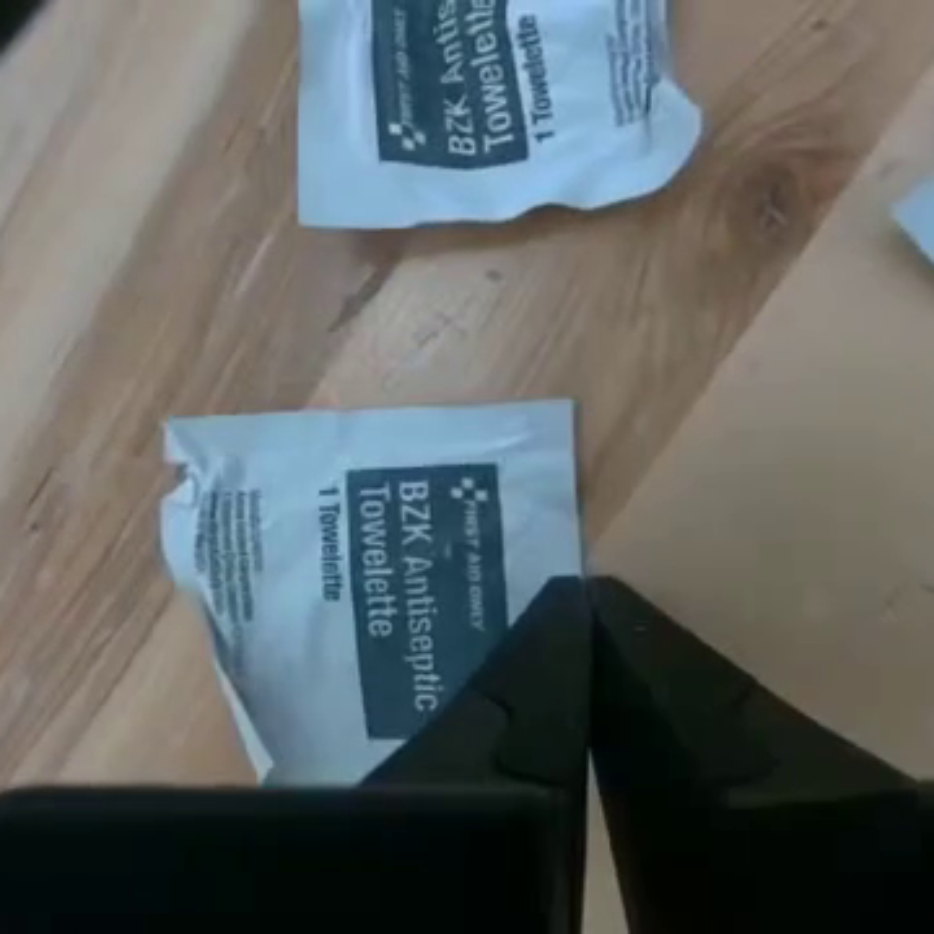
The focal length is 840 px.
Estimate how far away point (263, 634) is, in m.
0.115
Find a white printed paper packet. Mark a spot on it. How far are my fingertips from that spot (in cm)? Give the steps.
Where the fingertips would meet: at (589, 622), depth ≈ 11.0 cm
White printed paper packet: at (491, 107), depth ≈ 10.8 cm
Ahead = object depth − fingertip depth = 10.8 − 11.0 = -0.2 cm
Right of the fingertips ≈ -1.3 cm
Down from the fingertips ≈ -6.6 cm
Straight-line distance = √(ahead² + right² + down²) = √((-0.2)² + (-1.3)² + (-6.6)²) = 6.7 cm
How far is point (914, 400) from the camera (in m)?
0.105
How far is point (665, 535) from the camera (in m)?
0.110
